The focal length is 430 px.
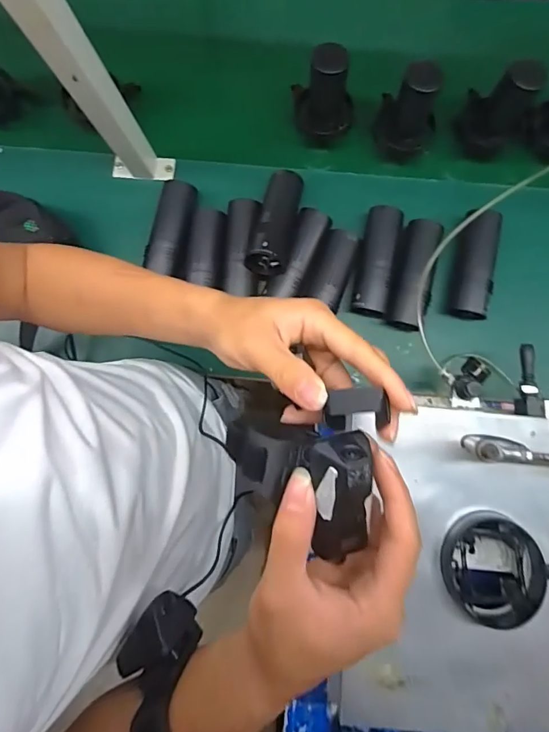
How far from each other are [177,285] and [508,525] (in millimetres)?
440

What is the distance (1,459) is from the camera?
245mm

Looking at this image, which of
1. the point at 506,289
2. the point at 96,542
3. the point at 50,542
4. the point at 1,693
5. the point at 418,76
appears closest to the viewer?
the point at 1,693

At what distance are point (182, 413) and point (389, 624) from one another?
28.8cm

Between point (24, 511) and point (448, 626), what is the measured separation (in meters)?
0.442

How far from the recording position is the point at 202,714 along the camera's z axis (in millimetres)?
303

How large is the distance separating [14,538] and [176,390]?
0.893ft

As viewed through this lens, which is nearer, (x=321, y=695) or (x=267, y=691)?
(x=267, y=691)

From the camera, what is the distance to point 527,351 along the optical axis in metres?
0.573

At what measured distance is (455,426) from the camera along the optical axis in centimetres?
52.2

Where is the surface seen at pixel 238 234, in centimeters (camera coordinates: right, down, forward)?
(-5.3, -21.1, 62.3)

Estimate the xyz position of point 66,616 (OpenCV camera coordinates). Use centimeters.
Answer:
(-11.3, 12.7, 27.8)

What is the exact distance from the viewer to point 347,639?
25.2 cm

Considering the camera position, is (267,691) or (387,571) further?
(267,691)

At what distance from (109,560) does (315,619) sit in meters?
0.141

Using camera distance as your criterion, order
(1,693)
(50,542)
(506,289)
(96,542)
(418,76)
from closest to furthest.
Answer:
(1,693)
(50,542)
(96,542)
(418,76)
(506,289)

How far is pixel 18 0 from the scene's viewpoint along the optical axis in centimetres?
32.0

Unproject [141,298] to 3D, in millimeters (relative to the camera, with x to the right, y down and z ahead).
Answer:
(-105, -62, 339)

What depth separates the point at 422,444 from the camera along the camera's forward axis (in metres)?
0.513

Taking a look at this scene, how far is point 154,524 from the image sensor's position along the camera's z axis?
364mm

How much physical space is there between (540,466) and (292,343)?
15.28 inches

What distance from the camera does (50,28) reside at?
1.148 ft

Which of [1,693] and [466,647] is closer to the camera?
[1,693]
